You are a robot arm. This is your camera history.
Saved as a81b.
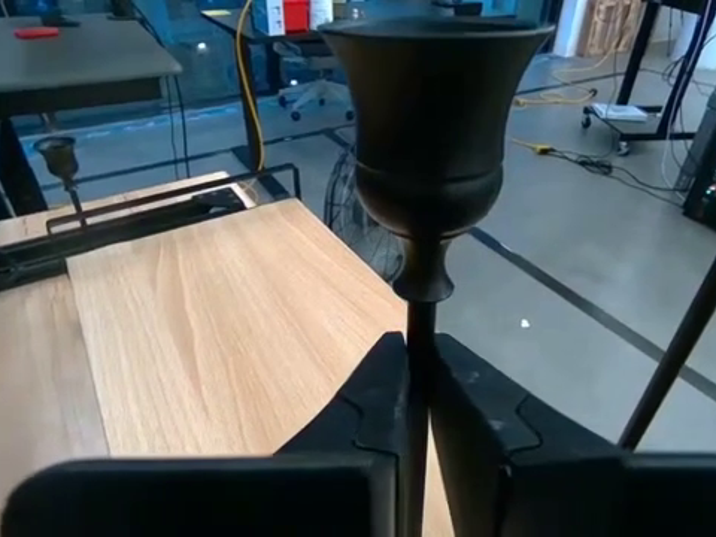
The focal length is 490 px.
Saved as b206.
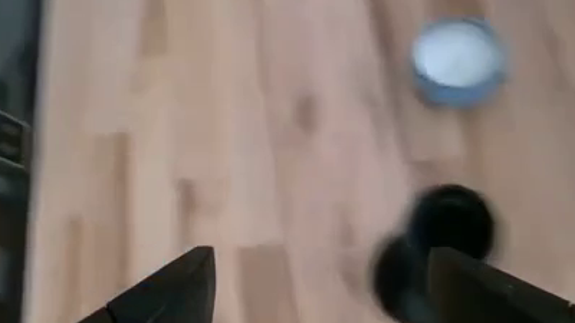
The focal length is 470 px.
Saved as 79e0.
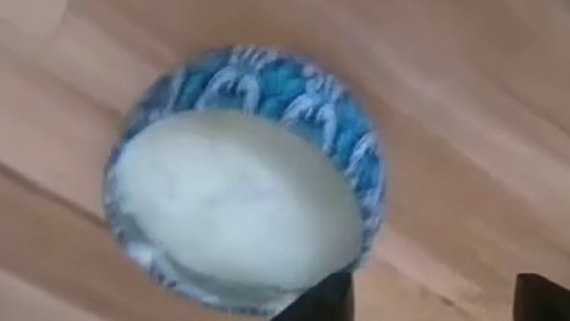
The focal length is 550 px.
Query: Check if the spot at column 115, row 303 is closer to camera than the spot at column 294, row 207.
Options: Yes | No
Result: No
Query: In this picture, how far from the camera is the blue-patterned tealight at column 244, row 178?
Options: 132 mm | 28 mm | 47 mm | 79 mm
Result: 132 mm
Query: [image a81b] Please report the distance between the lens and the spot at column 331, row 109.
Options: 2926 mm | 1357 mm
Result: 2926 mm
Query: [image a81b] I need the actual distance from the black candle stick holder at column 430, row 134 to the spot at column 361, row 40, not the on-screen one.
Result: 18 mm.
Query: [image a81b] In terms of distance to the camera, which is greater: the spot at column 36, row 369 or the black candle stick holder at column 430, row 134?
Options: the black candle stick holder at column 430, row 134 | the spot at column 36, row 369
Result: the spot at column 36, row 369
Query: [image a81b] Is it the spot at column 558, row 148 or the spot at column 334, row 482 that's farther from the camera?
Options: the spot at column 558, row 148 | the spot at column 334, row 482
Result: the spot at column 558, row 148
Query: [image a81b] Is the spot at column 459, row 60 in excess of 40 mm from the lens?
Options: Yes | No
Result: Yes
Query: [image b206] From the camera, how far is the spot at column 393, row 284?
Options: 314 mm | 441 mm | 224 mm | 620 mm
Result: 314 mm
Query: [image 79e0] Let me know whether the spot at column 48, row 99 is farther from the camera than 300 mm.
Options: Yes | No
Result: No
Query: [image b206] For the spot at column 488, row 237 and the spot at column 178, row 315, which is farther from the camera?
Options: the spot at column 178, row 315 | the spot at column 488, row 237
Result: the spot at column 488, row 237
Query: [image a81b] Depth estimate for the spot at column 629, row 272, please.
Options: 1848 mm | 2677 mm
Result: 1848 mm
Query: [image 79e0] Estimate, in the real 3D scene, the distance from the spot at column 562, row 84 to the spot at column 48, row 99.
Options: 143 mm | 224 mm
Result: 143 mm
